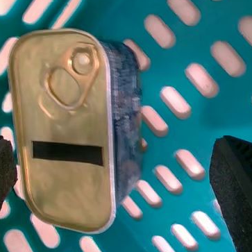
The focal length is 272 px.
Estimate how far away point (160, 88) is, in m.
0.165
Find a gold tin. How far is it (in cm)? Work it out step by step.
Position in the image: (66, 189)
Edges: (57, 29), (67, 228)
Size in the image = √((67 − 57)² + (228 − 29)²) = 199 px
Actual size ≈ 10.1 cm
Distance = focal length × actual size / size in the image = 272 × 10.1 / 199 = 13.8 cm
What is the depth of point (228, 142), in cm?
11.0
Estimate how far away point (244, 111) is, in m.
0.152
